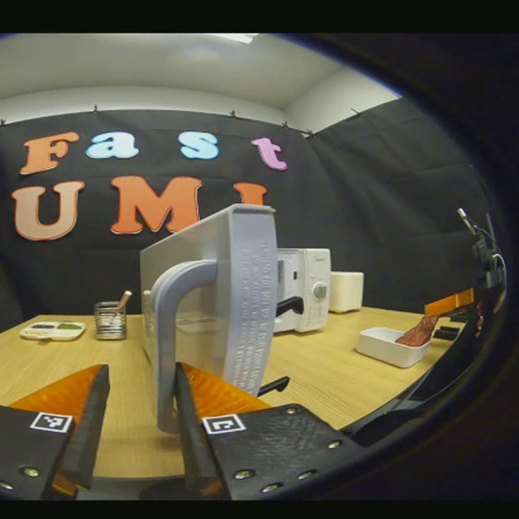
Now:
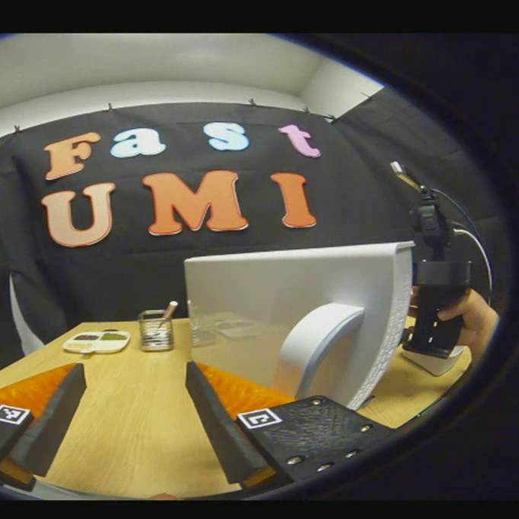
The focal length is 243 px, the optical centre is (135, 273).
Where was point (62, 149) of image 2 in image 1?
[41, 146]
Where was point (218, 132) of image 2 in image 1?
[192, 141]
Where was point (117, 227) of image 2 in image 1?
[80, 223]
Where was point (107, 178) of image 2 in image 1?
[78, 176]
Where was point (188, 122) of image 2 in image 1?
[166, 129]
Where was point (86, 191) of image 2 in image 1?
[56, 187]
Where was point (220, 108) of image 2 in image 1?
[199, 118]
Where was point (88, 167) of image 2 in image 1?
[62, 165]
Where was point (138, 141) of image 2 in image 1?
[114, 144]
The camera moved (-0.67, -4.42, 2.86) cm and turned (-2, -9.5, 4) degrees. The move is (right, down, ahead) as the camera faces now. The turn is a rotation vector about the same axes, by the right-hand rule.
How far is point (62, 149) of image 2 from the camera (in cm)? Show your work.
In image 1: (41, 146)
Lens distortion: too large to triangulate
Depth by eye ~ 96.8 cm
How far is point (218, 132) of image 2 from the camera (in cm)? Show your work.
In image 1: (192, 141)
Lens distortion: too large to triangulate
Depth by eye ~ 87.6 cm
